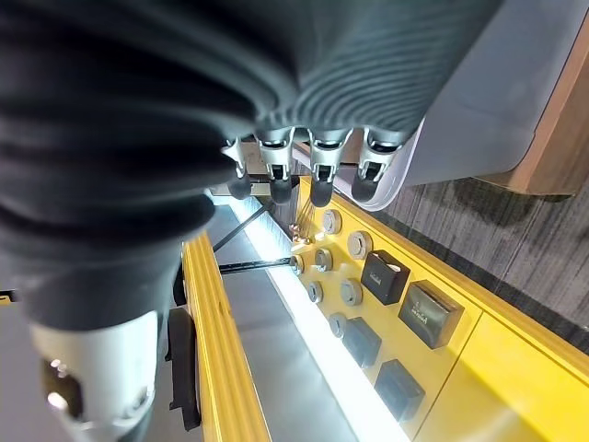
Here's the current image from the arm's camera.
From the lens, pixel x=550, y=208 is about 58.9 centimetres away.
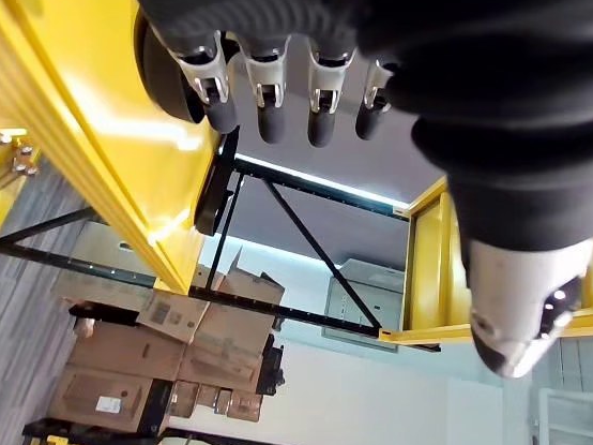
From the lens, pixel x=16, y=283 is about 112.3 centimetres away.
